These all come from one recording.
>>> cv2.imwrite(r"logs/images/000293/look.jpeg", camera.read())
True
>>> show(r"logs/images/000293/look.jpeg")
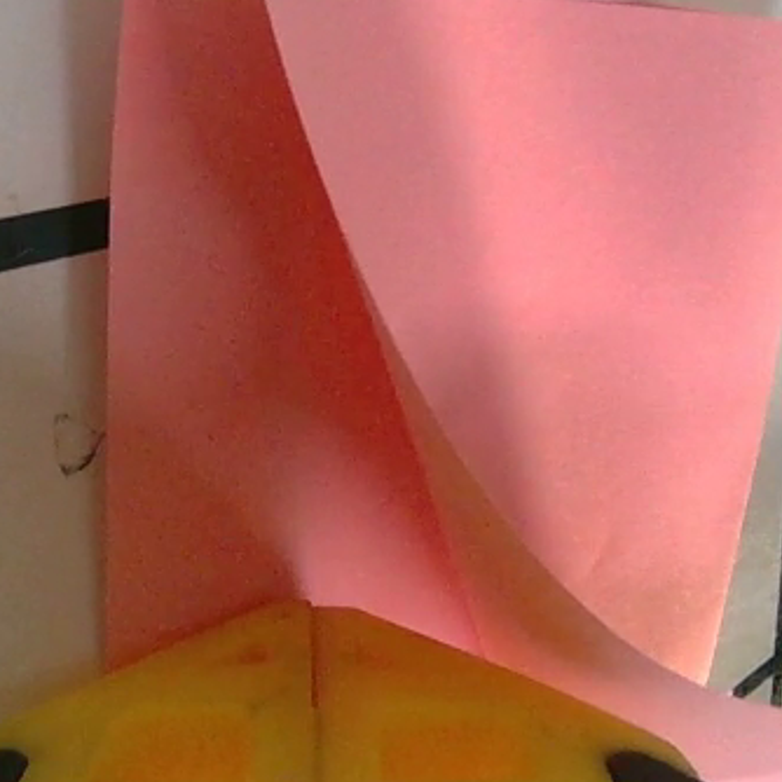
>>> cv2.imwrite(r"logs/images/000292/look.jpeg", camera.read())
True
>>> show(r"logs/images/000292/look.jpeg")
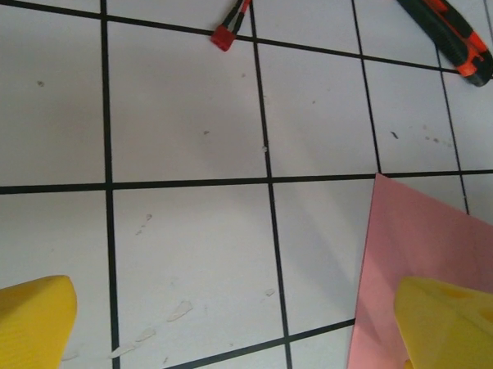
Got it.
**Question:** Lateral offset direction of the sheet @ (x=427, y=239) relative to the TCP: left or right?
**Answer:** right

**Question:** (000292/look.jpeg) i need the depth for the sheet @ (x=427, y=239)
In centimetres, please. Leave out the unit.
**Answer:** 26

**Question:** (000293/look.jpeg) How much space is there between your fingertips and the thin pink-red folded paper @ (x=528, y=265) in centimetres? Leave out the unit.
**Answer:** 5

